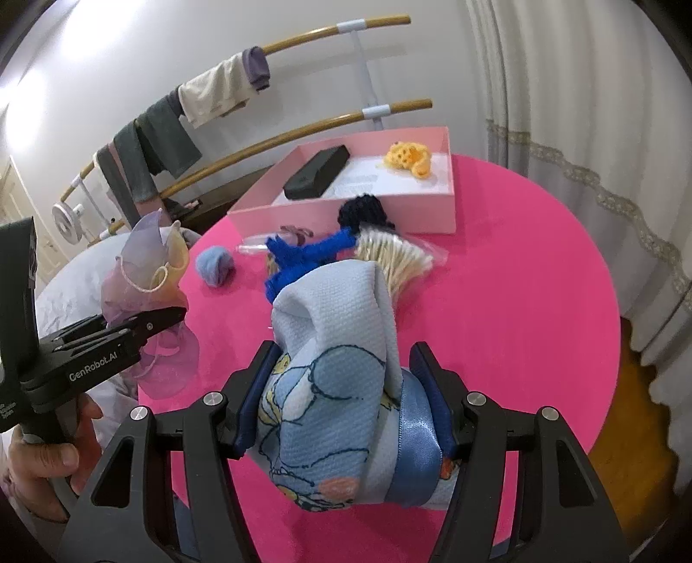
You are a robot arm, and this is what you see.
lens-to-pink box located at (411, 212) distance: 25.3 centimetres
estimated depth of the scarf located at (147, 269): 14.6 centimetres
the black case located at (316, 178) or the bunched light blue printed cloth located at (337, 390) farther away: The black case
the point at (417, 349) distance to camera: 10.8 centimetres
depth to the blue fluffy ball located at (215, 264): 27.9 centimetres
